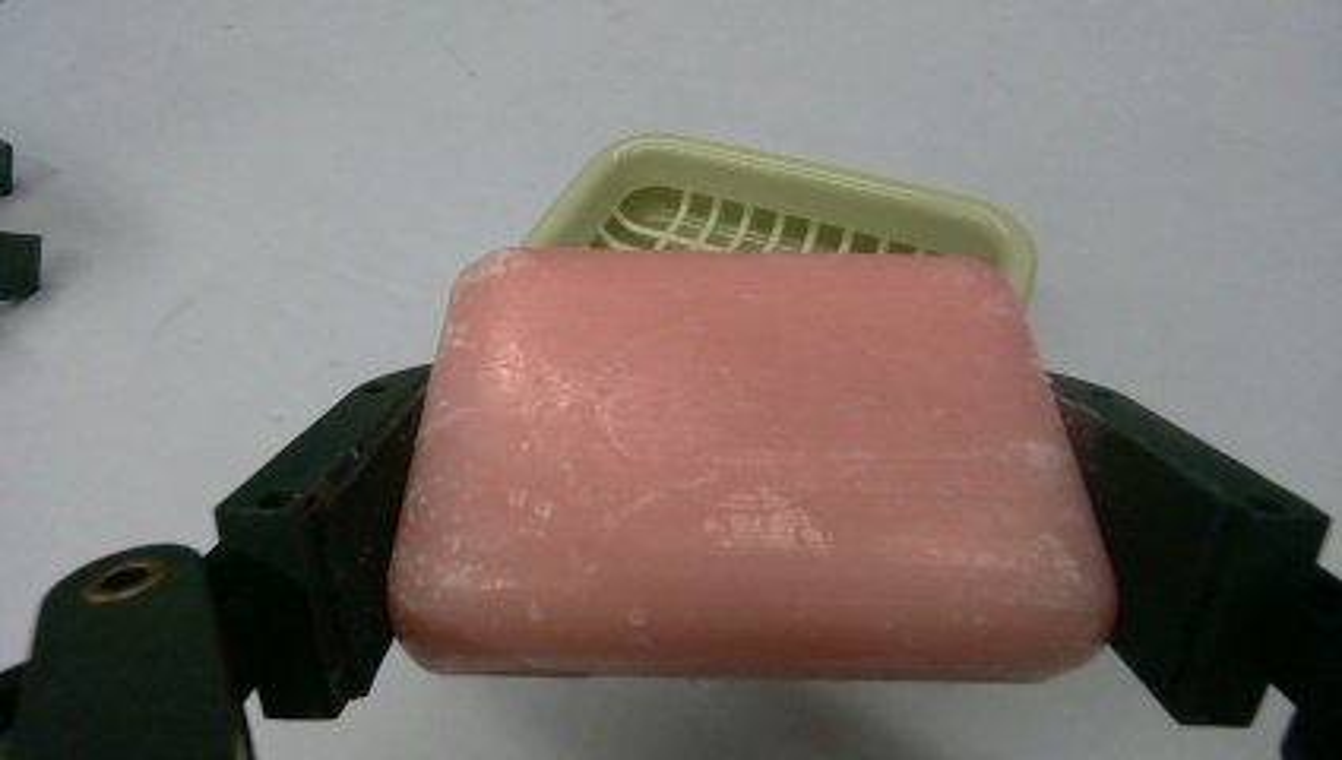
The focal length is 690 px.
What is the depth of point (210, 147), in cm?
28.8
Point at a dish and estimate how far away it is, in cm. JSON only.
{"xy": [932, 223], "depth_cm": 17.5}
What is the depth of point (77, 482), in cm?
19.3
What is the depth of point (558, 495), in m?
0.069
